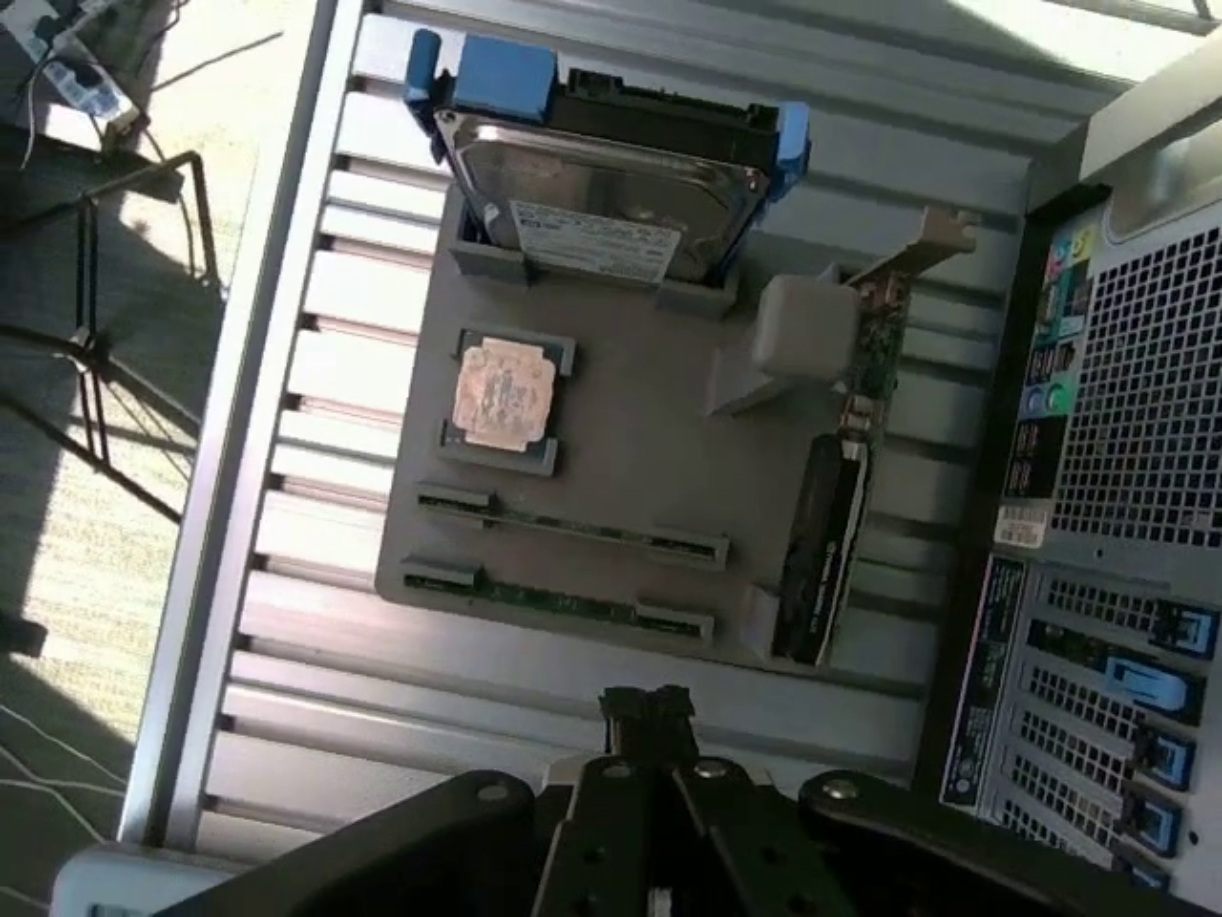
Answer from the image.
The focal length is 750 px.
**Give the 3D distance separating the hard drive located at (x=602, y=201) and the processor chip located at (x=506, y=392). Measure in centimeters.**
Taking depth into account, the hard drive located at (x=602, y=201) and the processor chip located at (x=506, y=392) are 11.9 cm apart.

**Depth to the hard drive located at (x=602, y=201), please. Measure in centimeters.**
The camera sees the hard drive located at (x=602, y=201) at a depth of 25.0 cm.

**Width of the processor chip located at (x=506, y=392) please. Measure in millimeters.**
A gripper closing on the processor chip located at (x=506, y=392) needs an opening of about 43 mm.

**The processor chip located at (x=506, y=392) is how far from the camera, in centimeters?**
The distance between the lens and the processor chip located at (x=506, y=392) is 34.6 cm.

